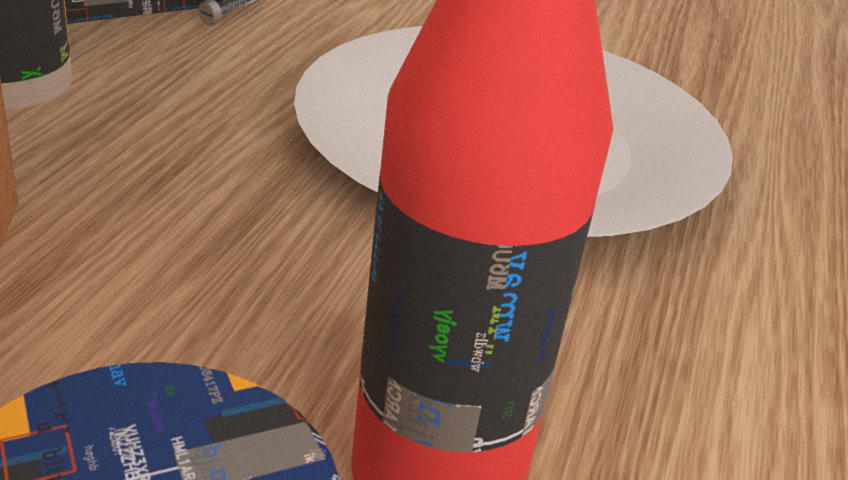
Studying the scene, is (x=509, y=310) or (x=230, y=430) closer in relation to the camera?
(x=230, y=430)

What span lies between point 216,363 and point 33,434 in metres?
0.19

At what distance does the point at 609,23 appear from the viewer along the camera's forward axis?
2.285 feet

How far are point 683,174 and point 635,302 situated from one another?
0.10 m

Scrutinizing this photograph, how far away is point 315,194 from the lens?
0.47 m

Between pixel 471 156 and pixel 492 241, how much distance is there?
0.080 ft

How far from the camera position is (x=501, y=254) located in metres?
0.25

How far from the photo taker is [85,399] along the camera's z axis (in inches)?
7.35

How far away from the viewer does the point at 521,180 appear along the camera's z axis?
23.7cm

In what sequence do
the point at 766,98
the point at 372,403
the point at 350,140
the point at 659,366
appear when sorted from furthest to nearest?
the point at 766,98 > the point at 350,140 > the point at 659,366 > the point at 372,403

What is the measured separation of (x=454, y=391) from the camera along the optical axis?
276 millimetres

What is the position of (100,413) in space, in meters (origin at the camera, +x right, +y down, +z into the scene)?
(-0.061, 0.033, 0.184)

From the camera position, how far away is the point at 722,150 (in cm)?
51.4

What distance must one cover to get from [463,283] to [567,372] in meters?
0.14

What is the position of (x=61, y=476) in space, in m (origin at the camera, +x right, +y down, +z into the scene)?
(-0.063, 0.041, 0.171)

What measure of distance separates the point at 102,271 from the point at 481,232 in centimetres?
21.7

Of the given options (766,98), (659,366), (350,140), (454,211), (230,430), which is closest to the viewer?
(230,430)

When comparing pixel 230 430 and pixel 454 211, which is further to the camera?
pixel 454 211

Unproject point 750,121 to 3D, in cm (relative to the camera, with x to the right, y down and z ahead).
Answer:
(19.7, -7.1, 59.0)

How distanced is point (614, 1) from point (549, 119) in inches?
21.10

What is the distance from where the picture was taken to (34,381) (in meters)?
0.35

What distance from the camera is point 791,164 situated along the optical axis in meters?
0.55

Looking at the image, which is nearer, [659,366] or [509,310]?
[509,310]
